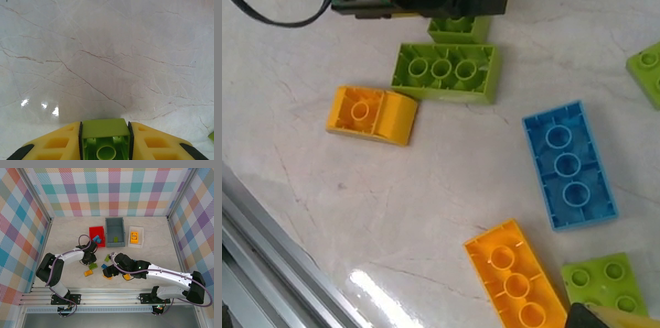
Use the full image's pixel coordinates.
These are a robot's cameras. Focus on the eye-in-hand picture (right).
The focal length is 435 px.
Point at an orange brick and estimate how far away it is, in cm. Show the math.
Location: (520, 286)
Edges: (491, 301), (545, 274)
Apparent span = sqrt((545 - 491)^2 + (301 - 274)^2) = 60 px
Real span ≈ 3.2 cm
Distance from the camera = focal length * real span / apparent span = 435 * 3.2 / 60 = 23.2 cm
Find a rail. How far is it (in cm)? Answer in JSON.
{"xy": [234, 257], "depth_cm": 33.8}
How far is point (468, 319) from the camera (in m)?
0.249
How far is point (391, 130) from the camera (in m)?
0.277
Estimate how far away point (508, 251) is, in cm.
23.1
